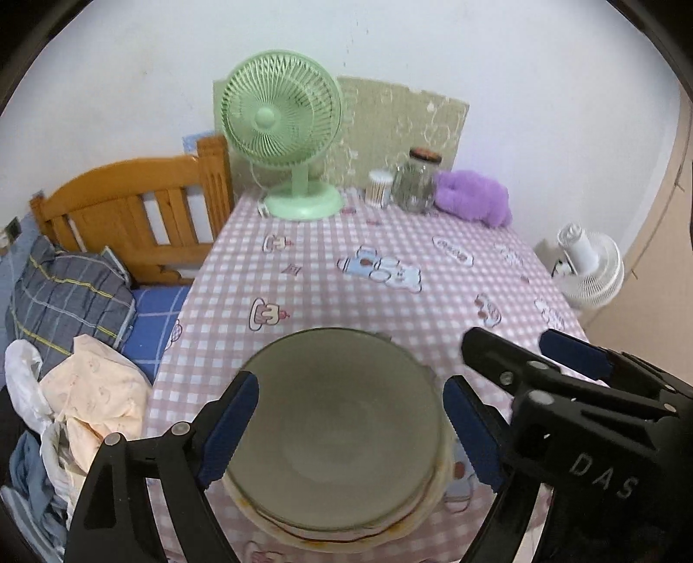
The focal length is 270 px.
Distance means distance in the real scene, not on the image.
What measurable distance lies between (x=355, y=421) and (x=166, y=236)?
805mm

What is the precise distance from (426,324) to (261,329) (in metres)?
0.217

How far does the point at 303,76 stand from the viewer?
0.265 m

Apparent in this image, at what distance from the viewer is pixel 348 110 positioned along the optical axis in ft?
1.572

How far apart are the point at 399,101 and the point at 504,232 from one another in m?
0.409

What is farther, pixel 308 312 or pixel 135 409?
pixel 135 409

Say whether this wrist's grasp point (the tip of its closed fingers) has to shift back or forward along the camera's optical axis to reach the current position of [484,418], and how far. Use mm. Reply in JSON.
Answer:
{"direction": "back", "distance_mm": 60}

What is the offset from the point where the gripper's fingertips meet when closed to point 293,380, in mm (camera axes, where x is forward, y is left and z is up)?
(31, 35, -14)

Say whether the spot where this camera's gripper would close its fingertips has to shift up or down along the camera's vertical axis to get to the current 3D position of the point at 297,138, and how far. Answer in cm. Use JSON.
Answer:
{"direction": "up", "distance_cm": 28.2}

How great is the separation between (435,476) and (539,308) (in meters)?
0.382

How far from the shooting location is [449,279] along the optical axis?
42.3cm

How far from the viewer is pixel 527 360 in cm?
7.8

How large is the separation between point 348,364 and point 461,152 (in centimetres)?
63.2

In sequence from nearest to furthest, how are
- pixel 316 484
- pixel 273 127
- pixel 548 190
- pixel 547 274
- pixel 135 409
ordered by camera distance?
1. pixel 316 484
2. pixel 273 127
3. pixel 135 409
4. pixel 547 274
5. pixel 548 190

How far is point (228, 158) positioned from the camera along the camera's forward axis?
20.82 inches

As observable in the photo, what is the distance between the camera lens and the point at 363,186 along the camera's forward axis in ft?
2.051

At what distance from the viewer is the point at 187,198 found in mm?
587

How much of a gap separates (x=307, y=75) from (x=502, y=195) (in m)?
0.534

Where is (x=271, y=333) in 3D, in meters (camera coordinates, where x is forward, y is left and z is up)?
(0.314, 0.095, -0.038)

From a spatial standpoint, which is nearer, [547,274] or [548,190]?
[547,274]

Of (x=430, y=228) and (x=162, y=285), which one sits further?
(x=162, y=285)

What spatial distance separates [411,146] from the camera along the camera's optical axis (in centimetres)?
54.6

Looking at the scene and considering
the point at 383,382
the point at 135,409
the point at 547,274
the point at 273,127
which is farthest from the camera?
the point at 547,274

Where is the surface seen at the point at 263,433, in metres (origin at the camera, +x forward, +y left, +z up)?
(0.135, 0.050, -0.075)

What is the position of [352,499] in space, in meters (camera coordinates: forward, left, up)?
(0.106, -0.001, -0.097)

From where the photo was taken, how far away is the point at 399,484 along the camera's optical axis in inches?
4.23

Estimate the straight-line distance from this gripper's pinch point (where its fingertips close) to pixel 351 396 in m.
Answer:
0.038
